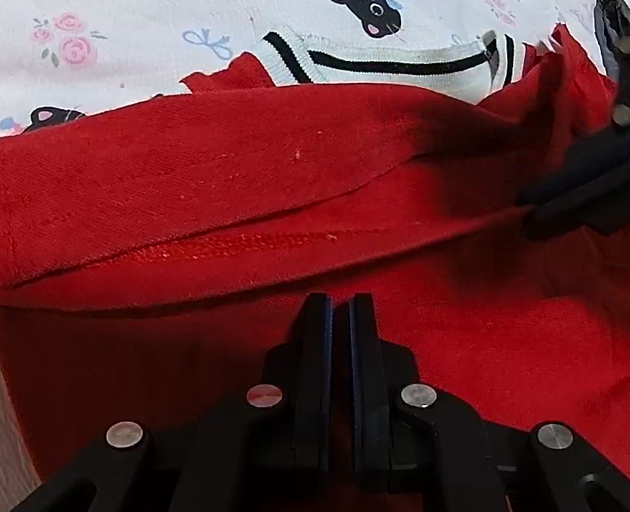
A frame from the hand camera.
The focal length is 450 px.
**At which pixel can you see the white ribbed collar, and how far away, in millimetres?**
(x=388, y=57), 160 mm

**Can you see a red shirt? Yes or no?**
yes

